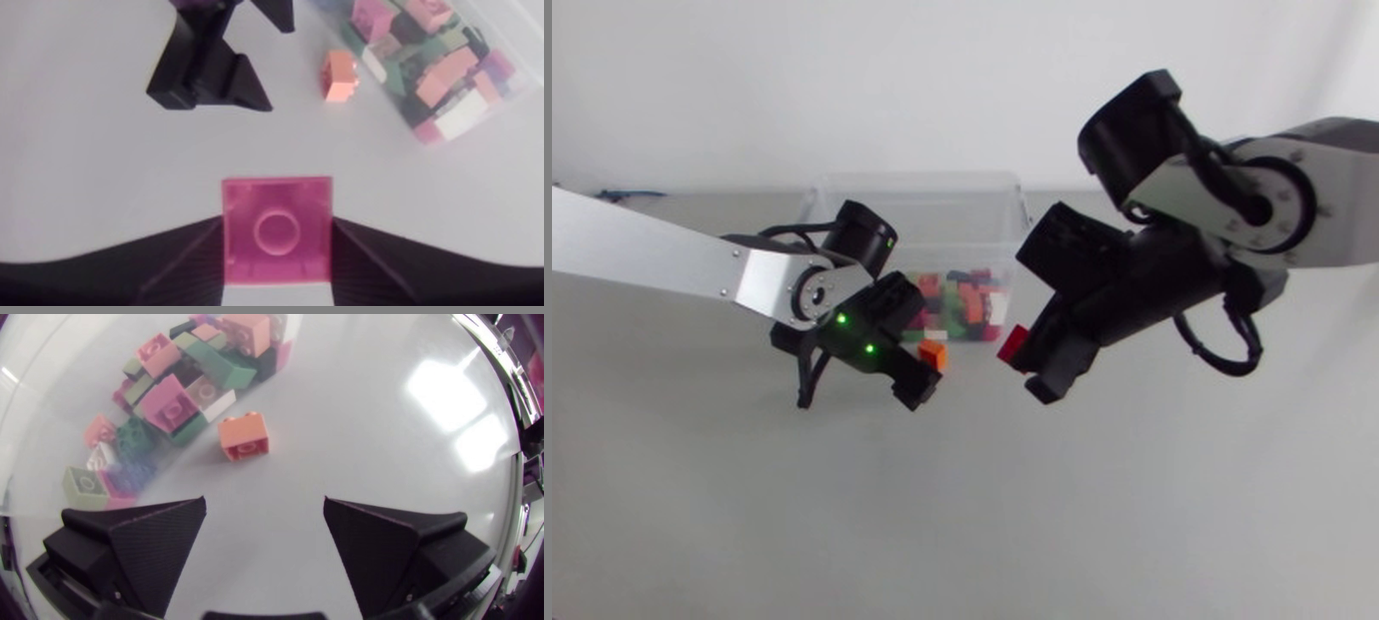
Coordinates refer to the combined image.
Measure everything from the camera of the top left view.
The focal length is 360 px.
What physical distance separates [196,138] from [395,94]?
174 mm

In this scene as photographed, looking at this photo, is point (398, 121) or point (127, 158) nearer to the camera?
point (127, 158)

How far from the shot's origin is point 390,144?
0.975ft

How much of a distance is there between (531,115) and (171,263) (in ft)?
1.311

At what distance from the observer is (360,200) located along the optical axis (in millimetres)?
279

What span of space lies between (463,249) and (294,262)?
0.774ft

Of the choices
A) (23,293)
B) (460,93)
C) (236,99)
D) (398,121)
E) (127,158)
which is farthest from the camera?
(398,121)

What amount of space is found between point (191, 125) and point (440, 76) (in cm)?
20.4

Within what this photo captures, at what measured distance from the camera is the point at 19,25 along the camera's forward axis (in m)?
0.324

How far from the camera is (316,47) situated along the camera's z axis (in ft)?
1.071

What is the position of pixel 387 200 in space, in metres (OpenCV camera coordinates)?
(0.092, 0.039, 0.280)

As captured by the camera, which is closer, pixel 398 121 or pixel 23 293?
pixel 23 293

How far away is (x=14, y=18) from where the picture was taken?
12.89 inches

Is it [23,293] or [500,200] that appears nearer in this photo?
[23,293]

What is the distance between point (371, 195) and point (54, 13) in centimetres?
37.6

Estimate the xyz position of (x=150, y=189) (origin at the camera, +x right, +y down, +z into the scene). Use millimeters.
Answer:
(-96, 29, 273)

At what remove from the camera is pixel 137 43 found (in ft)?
1.046

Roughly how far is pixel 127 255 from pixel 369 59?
29.3 cm

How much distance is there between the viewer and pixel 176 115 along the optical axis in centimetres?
29.6

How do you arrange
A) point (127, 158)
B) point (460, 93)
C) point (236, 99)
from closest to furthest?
point (236, 99) < point (460, 93) < point (127, 158)

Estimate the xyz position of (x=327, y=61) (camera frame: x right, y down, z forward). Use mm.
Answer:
(47, -78, 299)

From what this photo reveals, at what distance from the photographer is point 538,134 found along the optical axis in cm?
31.1

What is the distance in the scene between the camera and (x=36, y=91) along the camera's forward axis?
0.297 m
